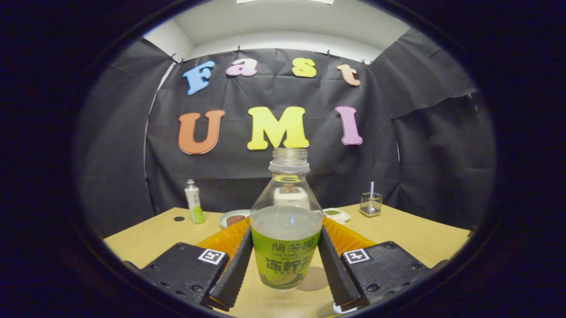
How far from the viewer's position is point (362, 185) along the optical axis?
78.7cm

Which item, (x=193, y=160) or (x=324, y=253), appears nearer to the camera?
(x=324, y=253)

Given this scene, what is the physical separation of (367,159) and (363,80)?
79.2 cm

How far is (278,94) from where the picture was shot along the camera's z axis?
0.79m

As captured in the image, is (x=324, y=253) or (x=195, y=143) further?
(x=195, y=143)

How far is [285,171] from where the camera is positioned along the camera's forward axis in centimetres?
10.3

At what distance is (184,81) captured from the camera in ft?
2.20

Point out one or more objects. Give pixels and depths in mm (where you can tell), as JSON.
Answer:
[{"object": "uncapped juice bottle", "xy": [286, 221], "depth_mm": 93}, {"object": "wooden table", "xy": [424, 238]}]

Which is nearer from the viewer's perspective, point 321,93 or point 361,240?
point 361,240

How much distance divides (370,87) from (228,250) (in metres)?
1.34

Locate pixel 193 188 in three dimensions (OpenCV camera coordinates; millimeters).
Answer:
(-377, 124, 475)

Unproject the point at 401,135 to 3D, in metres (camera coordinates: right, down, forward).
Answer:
(0.846, -0.222, 0.776)

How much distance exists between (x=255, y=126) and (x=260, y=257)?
2.439ft

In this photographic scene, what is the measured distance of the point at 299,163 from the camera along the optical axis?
0.350 feet

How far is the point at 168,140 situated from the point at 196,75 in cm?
59.7

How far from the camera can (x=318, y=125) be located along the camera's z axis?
792 millimetres

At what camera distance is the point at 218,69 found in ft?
2.42

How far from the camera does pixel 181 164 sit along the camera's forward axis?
0.65m
